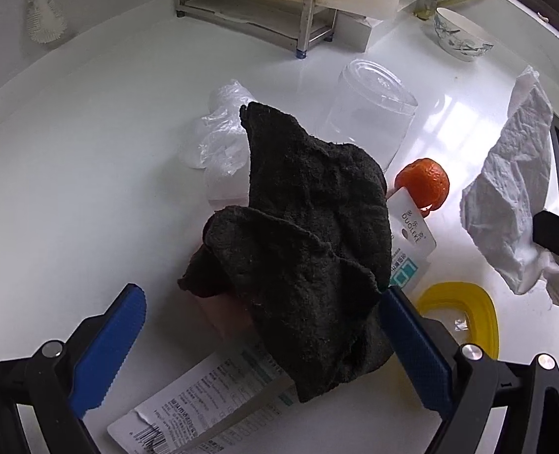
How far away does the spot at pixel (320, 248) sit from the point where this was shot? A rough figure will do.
~11 cm
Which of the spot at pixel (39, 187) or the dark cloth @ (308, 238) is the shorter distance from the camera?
the dark cloth @ (308, 238)
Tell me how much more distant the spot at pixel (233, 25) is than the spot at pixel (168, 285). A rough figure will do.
~15 cm
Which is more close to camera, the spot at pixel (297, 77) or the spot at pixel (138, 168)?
the spot at pixel (138, 168)
